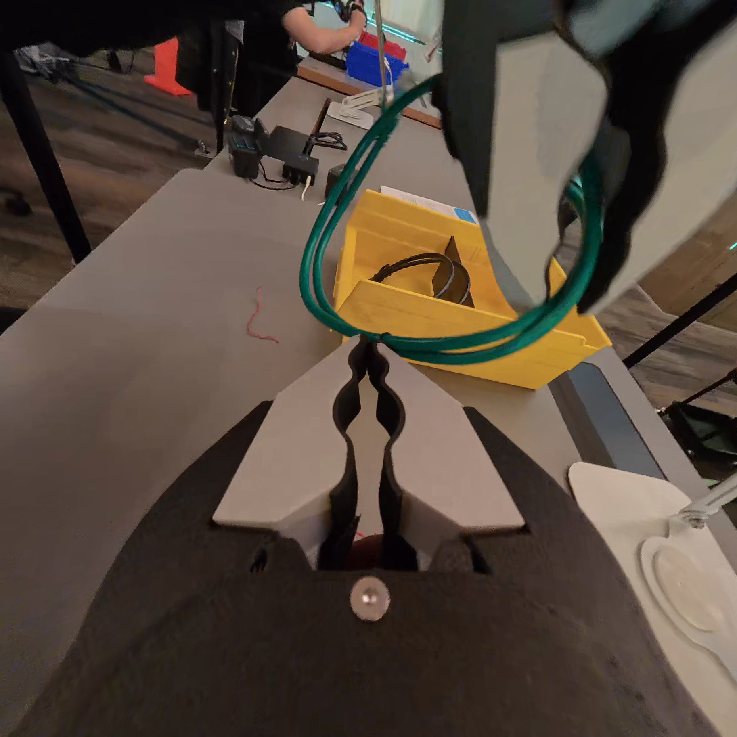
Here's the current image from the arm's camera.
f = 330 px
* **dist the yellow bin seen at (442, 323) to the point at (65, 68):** 379 centimetres.
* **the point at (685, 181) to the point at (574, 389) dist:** 42 centimetres.
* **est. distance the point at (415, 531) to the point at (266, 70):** 227 centimetres.
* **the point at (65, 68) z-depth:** 244 centimetres.
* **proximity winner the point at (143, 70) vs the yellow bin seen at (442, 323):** The yellow bin seen at (442, 323).
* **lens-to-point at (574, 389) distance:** 45 centimetres.
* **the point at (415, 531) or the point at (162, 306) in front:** The point at (415, 531).
